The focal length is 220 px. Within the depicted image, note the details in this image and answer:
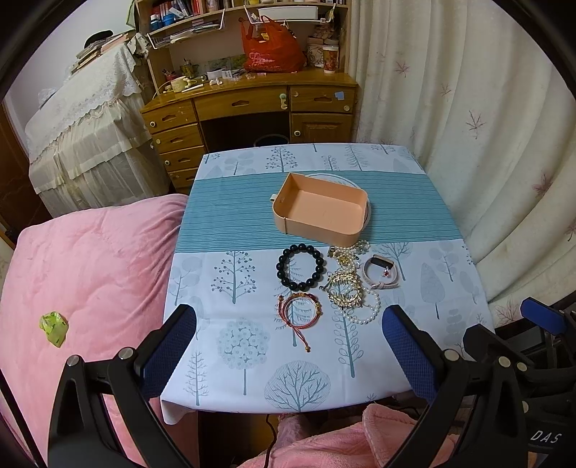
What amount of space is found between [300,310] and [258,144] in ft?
4.46

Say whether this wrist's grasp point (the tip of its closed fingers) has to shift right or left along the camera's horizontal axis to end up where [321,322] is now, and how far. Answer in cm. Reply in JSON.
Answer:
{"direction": "right", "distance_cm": 5.7}

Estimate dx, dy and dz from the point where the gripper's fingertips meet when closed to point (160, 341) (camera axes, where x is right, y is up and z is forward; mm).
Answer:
(-52, -6, -56)

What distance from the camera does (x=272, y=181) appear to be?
53.4 cm

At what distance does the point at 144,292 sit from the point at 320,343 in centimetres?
50.1

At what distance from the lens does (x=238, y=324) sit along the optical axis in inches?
13.79

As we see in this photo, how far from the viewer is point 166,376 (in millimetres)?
73

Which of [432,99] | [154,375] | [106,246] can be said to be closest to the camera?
[154,375]

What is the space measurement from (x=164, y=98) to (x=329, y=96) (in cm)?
91.8

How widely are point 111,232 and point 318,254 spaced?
29.93 inches

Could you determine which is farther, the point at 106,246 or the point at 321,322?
the point at 106,246

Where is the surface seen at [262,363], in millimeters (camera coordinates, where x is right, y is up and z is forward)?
(-38, -188, 313)

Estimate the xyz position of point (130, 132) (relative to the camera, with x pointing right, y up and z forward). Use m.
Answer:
(-0.935, 0.665, 0.951)

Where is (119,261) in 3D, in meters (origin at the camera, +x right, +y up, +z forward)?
(-0.546, -0.058, 0.573)

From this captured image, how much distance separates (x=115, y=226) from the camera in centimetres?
65.5

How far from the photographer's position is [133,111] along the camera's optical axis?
92.3 centimetres

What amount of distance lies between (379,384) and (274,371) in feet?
0.56

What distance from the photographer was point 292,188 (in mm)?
503

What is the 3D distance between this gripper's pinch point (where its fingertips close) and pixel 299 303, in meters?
0.25

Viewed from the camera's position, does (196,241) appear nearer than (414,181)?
Yes

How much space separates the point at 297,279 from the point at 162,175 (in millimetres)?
1411

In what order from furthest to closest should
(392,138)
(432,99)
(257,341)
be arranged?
(392,138) → (432,99) → (257,341)

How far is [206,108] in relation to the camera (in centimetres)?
95.4

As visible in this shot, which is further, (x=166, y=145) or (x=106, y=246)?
(x=166, y=145)

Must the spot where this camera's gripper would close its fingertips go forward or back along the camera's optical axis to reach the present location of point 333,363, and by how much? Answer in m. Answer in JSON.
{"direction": "forward", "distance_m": 0.177}

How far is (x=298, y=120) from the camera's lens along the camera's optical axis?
104.8 centimetres

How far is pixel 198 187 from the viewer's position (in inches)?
21.38
